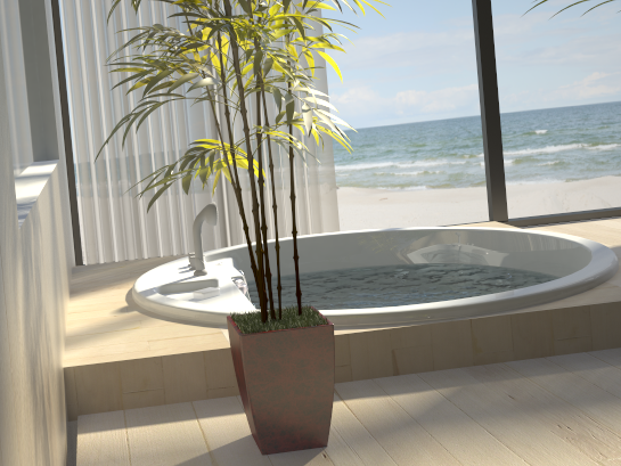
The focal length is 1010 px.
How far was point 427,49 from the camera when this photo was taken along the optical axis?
15.3 m

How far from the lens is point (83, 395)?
2.53 meters

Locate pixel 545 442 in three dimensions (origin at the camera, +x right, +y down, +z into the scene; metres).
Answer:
(0.47, 0.42, 2.16)

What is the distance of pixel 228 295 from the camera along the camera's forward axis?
3266 millimetres

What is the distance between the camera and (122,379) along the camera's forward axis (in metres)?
2.55

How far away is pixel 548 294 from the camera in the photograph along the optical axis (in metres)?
2.86

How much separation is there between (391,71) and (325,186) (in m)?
10.8

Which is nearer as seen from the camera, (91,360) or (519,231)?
(91,360)

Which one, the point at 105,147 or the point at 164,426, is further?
the point at 105,147

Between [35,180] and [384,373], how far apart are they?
1.04 m

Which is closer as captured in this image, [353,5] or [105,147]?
[105,147]

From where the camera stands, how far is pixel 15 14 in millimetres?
2568

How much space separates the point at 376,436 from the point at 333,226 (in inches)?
101

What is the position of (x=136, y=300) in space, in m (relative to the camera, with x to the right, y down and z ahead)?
(-0.56, 0.22, 3.25)

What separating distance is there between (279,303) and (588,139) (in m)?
13.9

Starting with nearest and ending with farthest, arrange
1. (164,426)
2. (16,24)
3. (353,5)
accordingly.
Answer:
(164,426) < (16,24) < (353,5)

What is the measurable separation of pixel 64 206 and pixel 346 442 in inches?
73.4

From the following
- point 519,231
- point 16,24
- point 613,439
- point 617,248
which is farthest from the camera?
point 617,248

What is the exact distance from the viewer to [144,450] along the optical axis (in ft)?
7.40

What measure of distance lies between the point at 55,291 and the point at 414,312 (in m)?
0.94

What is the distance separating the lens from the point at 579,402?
7.88 feet

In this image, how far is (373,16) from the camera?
1514cm

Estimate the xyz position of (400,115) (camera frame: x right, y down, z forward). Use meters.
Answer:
(1.36, -1.78, 15.37)
